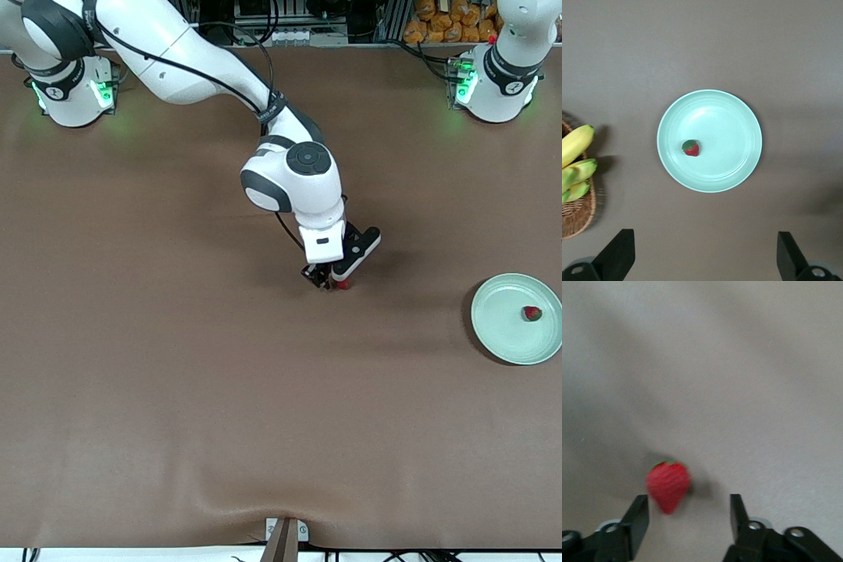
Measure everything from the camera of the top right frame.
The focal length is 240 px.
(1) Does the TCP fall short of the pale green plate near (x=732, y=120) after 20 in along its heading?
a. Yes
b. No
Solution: b
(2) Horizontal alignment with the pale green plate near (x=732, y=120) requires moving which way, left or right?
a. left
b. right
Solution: b
